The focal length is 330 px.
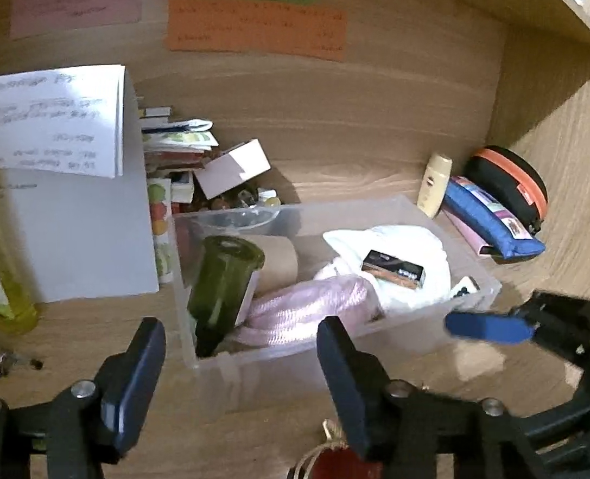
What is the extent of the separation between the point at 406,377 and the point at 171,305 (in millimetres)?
220

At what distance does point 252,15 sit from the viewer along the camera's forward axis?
302mm

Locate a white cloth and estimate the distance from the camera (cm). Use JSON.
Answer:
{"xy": [400, 241], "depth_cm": 27.4}

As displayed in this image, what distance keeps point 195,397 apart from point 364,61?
41.2 centimetres

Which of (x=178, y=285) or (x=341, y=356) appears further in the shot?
(x=178, y=285)

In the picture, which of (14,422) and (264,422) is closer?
(14,422)

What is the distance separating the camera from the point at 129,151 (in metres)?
0.22

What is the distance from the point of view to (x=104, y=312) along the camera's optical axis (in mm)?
264

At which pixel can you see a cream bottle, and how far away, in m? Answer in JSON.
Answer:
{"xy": [433, 184], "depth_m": 0.476}

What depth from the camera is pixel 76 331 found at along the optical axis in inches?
9.36

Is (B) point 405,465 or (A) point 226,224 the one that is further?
(A) point 226,224

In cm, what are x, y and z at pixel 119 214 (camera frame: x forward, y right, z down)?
(24.5, -14.3, -2.1)

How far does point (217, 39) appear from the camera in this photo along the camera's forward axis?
0.30 m

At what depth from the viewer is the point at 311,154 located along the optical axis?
425 millimetres

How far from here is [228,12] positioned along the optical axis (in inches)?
11.46

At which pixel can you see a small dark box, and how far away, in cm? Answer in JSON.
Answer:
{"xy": [395, 268], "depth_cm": 24.8}

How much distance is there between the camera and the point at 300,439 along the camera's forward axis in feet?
0.67

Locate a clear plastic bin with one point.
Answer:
(384,339)

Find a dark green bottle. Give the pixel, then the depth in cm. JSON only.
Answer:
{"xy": [224, 276], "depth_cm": 19.6}

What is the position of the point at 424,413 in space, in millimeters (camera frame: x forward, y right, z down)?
(70, 33, 42)

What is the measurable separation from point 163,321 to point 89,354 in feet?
0.24

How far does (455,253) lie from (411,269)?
0.271 ft
